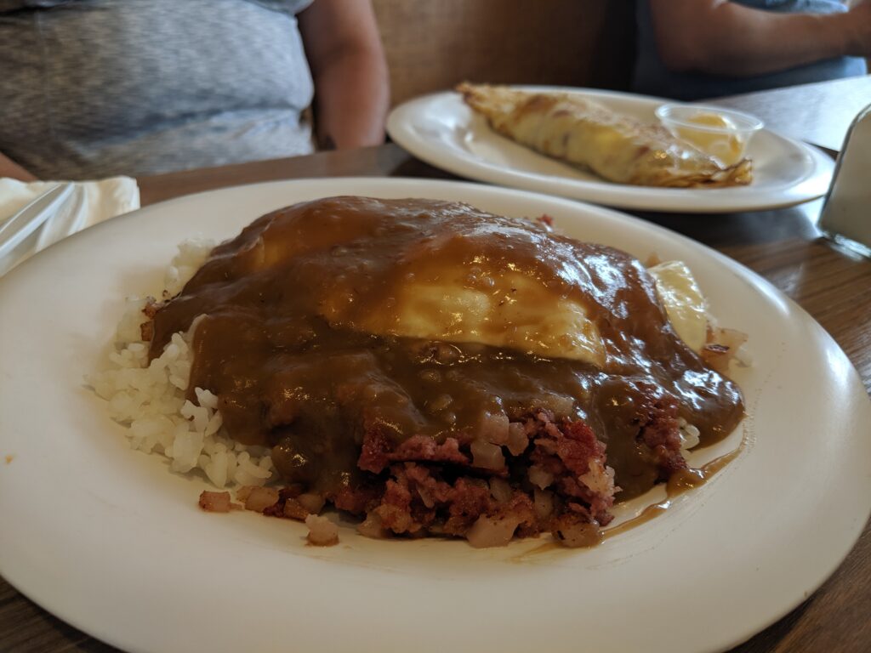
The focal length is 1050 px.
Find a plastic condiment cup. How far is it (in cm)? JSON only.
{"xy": [711, 129], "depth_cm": 69.6}
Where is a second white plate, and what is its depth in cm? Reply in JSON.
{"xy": [533, 171], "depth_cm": 67.8}
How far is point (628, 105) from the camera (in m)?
0.807
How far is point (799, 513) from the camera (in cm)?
34.1
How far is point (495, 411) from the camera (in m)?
0.357
